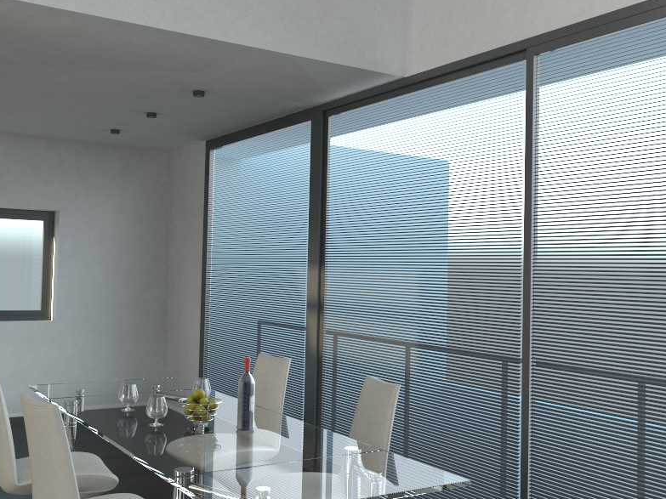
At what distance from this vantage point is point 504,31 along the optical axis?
4.09 metres

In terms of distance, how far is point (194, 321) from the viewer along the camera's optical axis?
7.32m

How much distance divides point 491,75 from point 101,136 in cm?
423

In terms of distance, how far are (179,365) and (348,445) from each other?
4.68 m

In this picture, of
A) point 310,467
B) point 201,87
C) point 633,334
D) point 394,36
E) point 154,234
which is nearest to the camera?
point 310,467

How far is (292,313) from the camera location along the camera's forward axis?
19.1ft

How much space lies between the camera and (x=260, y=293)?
6257 mm

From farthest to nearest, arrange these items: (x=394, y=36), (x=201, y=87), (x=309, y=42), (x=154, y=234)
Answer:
(x=154, y=234)
(x=201, y=87)
(x=394, y=36)
(x=309, y=42)

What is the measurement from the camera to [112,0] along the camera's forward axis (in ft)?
12.2

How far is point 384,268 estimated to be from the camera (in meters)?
4.87

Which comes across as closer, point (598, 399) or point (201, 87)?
point (598, 399)

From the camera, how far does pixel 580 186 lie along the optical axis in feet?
12.0

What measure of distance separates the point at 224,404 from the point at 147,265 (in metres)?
4.09

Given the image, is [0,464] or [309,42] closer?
[0,464]

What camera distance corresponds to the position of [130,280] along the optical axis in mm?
7736

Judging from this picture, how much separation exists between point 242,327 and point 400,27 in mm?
2934

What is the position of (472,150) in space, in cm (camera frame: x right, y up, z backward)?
(79, 56, -430)

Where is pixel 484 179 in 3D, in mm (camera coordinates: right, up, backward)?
(835, 386, -4217)

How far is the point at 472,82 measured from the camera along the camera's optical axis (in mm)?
4320

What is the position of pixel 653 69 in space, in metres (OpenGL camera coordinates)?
(1.40, 0.79, -3.36)

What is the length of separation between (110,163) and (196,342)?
2.05 metres

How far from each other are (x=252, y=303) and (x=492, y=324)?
276 centimetres

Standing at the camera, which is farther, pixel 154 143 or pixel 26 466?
pixel 154 143
